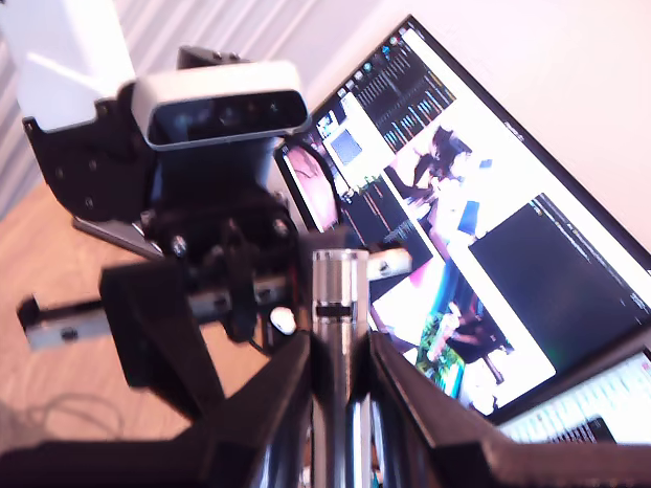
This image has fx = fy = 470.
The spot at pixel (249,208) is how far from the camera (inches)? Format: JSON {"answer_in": 8.9}
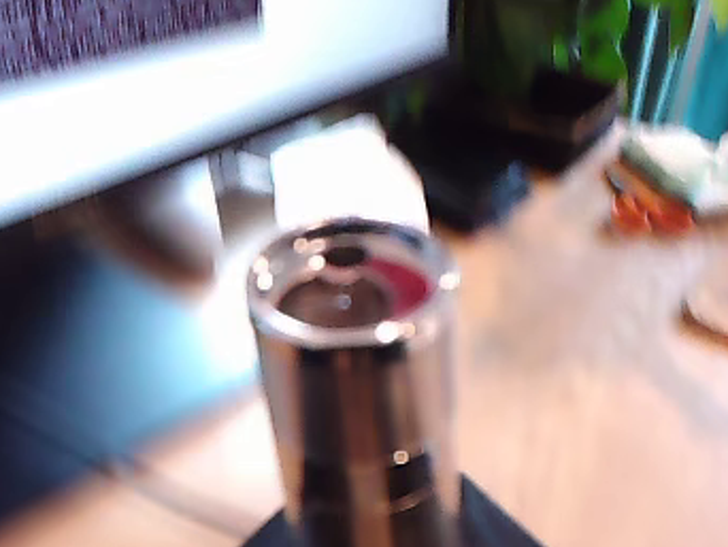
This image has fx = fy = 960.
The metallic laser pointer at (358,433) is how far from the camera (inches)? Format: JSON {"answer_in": 2.9}
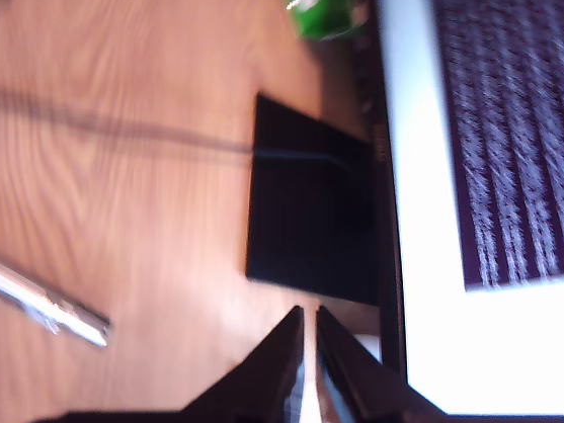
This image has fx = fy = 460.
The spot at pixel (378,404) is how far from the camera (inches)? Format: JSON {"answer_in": 3.1}
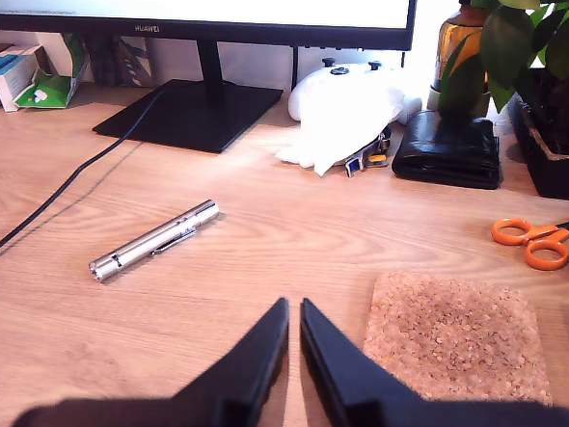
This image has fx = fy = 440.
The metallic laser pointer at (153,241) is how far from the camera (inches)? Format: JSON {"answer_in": 13.6}
